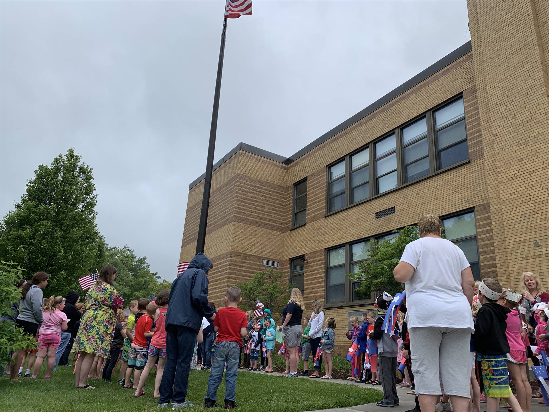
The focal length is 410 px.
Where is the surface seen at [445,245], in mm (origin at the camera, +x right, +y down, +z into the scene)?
(1527, 353, 3627)

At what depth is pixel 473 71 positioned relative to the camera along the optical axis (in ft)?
42.9

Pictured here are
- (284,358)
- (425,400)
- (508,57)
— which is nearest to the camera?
(425,400)

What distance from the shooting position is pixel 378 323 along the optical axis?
20.6 ft

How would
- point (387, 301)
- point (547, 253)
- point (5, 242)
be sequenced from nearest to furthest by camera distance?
point (387, 301) < point (547, 253) < point (5, 242)

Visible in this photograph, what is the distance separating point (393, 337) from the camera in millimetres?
5941

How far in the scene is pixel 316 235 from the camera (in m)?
18.7

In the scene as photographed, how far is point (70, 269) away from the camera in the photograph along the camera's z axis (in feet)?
72.5

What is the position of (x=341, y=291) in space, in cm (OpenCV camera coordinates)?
(276, 352, 1681)

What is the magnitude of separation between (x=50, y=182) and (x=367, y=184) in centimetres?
1836

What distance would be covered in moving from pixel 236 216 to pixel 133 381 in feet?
42.7

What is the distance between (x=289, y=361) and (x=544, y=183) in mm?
7583

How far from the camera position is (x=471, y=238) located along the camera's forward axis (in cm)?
1214

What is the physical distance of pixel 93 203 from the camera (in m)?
25.9

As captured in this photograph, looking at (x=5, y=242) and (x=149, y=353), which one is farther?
(x=5, y=242)

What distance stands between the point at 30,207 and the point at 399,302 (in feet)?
73.9

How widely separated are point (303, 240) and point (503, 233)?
10.0 m

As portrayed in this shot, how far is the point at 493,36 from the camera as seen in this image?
473 inches

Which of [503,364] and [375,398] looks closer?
[503,364]

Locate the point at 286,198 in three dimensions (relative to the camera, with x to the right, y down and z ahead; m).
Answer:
(0.63, -0.38, 22.02)

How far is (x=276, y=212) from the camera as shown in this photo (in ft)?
70.8

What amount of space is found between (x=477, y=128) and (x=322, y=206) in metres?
7.83

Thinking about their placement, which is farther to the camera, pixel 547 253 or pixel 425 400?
pixel 547 253
